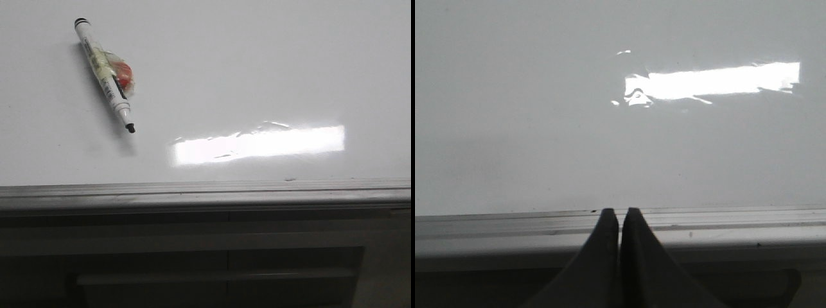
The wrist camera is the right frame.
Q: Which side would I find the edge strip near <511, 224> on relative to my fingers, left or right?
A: Left
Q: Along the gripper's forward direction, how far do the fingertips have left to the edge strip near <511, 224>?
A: About 1.4 inches
